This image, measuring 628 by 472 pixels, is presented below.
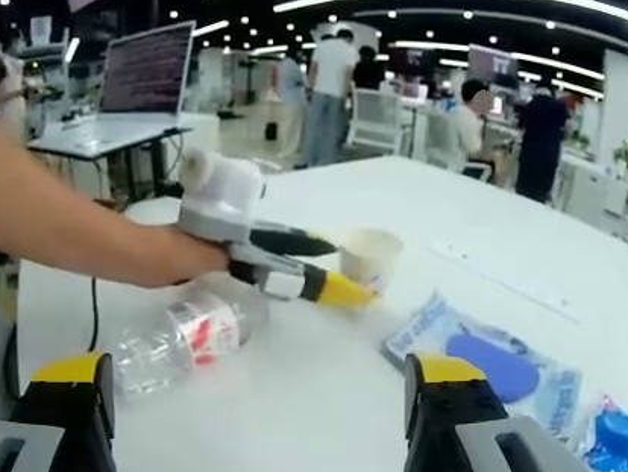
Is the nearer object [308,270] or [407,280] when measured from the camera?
[308,270]

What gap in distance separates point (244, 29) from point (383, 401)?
5.687 metres

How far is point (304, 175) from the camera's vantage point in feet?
2.724

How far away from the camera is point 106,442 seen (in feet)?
0.220

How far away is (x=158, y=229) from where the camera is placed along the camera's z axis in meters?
0.239

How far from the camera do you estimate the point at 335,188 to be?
74.6 centimetres

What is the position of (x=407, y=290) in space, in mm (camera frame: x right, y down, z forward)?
(121, 70, 400)

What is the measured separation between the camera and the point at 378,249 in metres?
0.341

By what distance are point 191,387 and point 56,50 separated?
4783 mm

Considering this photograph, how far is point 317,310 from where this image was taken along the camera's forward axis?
35.2 cm

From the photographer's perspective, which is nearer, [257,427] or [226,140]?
[257,427]

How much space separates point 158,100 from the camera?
0.621 metres

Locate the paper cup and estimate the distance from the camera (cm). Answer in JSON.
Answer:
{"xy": [367, 257], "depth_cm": 31.1}

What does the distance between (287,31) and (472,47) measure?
3.389 m

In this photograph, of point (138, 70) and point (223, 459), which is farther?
point (138, 70)

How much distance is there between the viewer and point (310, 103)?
3175mm

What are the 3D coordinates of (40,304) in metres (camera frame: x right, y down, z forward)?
(-0.316, 0.089, 0.272)

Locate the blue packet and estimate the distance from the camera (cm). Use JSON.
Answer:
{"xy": [490, 366], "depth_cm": 25.9}

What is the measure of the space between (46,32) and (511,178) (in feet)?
18.100
